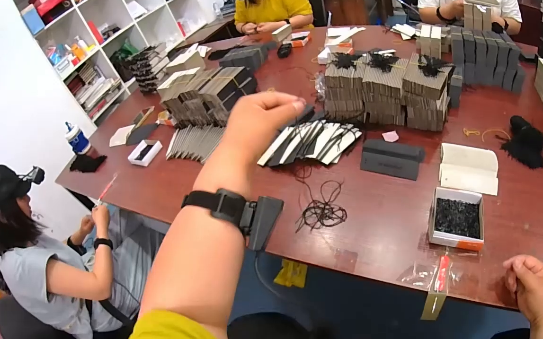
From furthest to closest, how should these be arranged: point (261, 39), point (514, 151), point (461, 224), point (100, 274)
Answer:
1. point (261, 39)
2. point (100, 274)
3. point (514, 151)
4. point (461, 224)

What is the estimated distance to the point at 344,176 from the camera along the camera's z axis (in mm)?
628

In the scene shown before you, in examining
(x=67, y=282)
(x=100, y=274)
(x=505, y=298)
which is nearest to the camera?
(x=505, y=298)

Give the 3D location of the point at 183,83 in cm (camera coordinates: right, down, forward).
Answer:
(-30.5, -30.5, 95.1)

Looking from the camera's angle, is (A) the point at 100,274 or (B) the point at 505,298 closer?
(B) the point at 505,298

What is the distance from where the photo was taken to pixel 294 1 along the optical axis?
1.525 metres

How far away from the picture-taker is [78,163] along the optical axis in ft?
3.785

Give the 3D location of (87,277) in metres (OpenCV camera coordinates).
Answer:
(-0.531, 0.277, 0.663)

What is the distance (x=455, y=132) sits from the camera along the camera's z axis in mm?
625

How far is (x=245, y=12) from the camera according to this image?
5.679 ft

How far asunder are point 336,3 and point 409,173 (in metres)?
1.832

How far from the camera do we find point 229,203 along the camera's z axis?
0.339m

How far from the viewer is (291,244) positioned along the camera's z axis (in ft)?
1.774

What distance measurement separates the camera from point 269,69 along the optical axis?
3.854ft

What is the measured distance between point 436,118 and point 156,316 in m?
0.681

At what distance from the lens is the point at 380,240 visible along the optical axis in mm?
488

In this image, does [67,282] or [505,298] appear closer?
[505,298]

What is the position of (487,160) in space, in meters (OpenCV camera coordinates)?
(0.458, -0.040, 0.501)

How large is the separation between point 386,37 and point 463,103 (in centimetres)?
55.9

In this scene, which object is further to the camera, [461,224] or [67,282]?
[67,282]

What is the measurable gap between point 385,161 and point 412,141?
0.106 metres

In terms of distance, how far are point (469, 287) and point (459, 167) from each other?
0.257m

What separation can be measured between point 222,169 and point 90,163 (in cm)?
106.7
